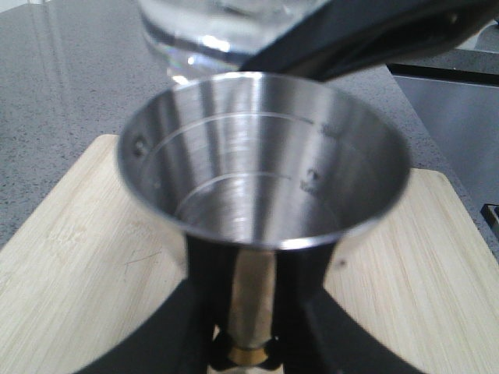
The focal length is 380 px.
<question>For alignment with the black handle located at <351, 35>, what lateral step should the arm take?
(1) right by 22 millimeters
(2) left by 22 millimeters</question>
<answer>(1) right by 22 millimeters</answer>
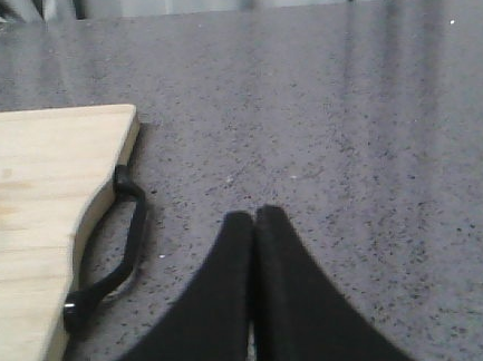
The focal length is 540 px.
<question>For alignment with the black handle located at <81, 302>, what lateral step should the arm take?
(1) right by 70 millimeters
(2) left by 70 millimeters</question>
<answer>(2) left by 70 millimeters</answer>
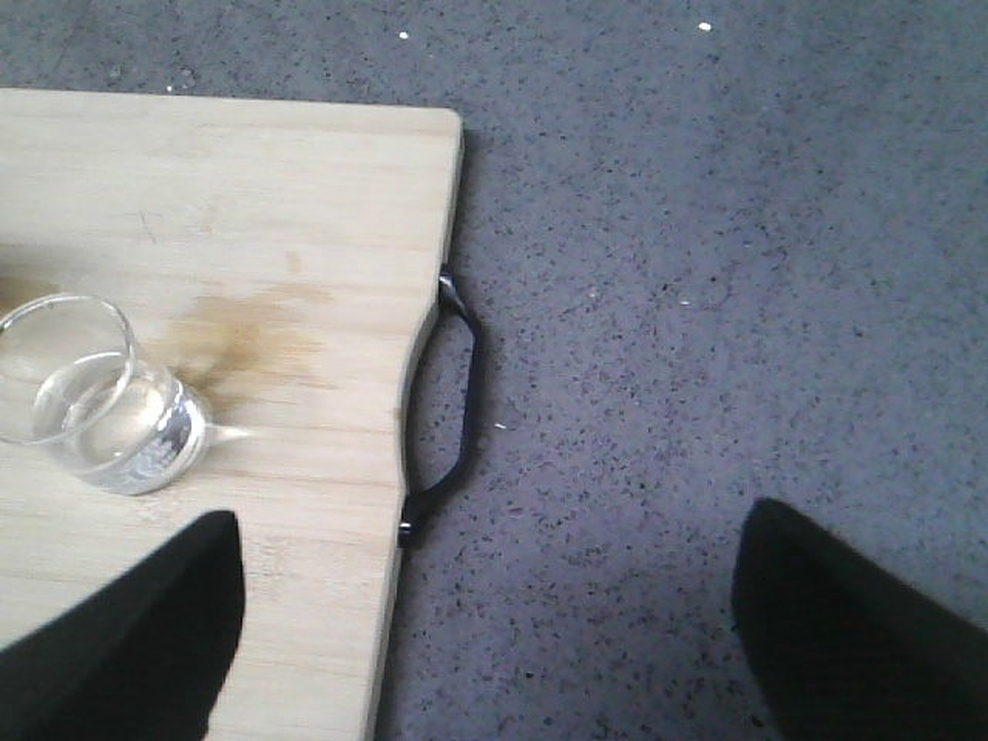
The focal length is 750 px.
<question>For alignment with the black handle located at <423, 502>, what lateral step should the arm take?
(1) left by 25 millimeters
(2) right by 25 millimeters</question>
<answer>(1) left by 25 millimeters</answer>
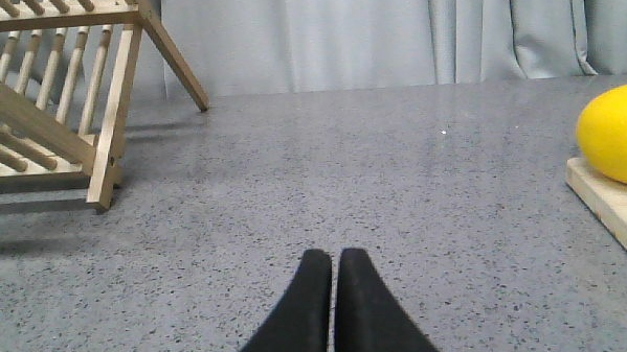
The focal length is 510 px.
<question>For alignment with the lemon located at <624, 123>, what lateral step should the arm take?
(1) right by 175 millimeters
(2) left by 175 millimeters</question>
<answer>(1) right by 175 millimeters</answer>
